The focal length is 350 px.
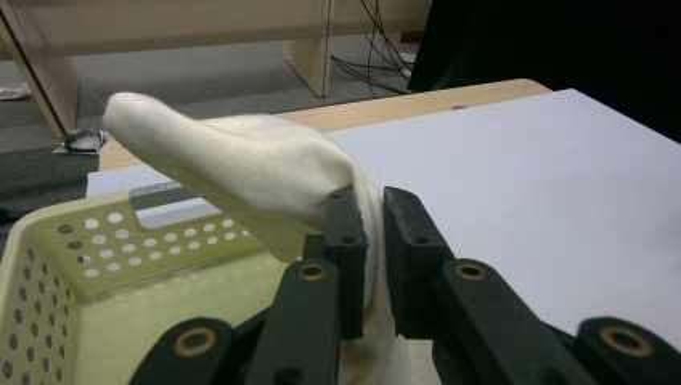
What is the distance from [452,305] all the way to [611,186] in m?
0.509

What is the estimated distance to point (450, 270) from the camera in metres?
0.070

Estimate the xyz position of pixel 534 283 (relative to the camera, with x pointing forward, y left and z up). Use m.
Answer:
(0.324, -0.182, -0.084)

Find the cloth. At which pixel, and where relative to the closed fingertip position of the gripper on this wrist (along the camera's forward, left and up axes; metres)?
[241, 172], offset (-0.010, 0.039, 0.014)

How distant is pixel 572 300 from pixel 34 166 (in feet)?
5.681

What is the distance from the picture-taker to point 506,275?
1.077ft

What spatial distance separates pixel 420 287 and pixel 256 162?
0.060 m

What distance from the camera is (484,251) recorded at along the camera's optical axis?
34.8 centimetres

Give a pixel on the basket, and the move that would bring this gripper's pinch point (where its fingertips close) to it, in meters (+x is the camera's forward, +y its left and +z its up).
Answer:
(48,265), offset (0.121, 0.207, -0.042)

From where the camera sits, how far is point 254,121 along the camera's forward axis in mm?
122

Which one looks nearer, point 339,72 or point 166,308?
point 166,308

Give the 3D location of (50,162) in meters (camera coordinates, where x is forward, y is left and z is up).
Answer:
(1.355, 1.134, 0.119)

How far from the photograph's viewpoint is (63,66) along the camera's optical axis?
62.13 inches

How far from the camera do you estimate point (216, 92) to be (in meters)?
1.896

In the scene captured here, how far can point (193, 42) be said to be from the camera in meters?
1.491

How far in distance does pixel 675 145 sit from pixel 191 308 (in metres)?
0.720

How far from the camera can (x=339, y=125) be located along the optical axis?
53.1 cm

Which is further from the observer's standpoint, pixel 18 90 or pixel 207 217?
pixel 18 90

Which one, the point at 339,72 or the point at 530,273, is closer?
the point at 530,273
